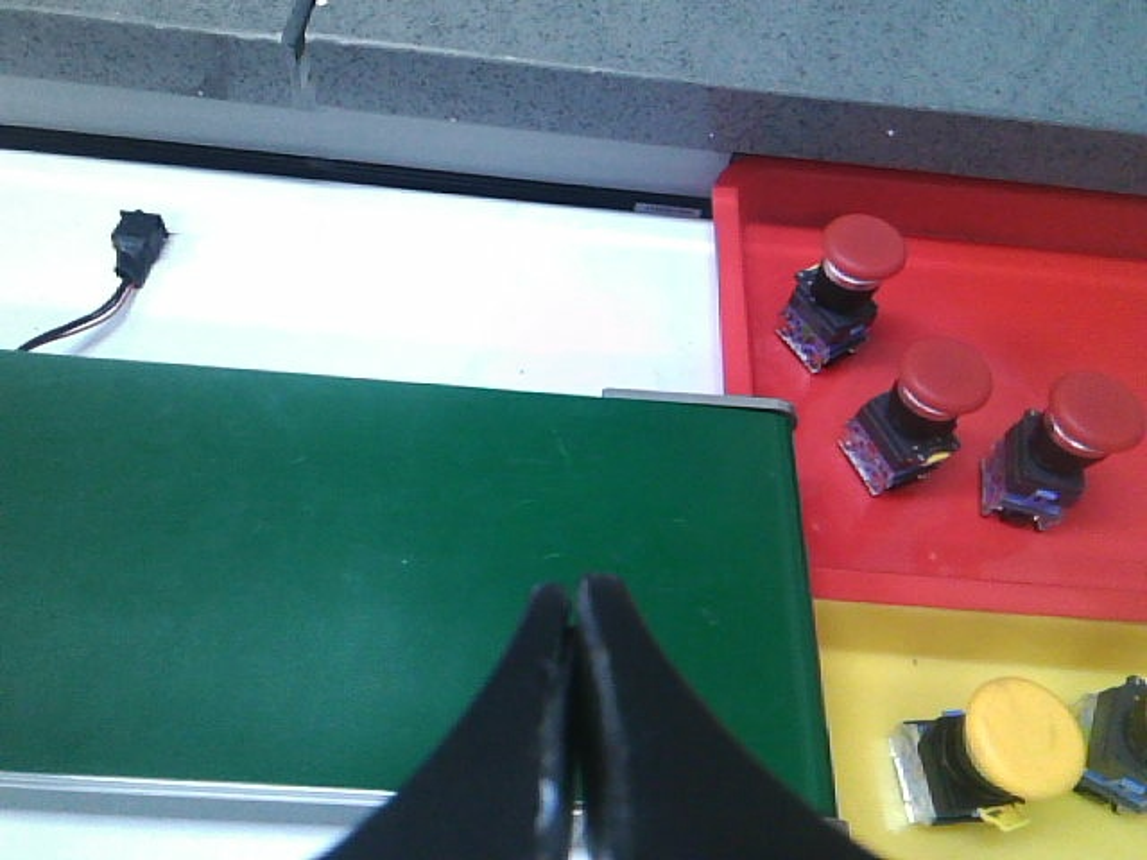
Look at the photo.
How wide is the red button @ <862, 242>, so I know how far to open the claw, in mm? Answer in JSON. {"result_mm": 34}
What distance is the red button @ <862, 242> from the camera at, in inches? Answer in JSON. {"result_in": 15.5}
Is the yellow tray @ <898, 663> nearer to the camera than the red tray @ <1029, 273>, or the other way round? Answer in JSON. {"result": "yellow tray"}
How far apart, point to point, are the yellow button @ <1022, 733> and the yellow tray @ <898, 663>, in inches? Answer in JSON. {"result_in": 3.5}
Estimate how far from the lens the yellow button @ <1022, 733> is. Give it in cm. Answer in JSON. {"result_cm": 28.2}
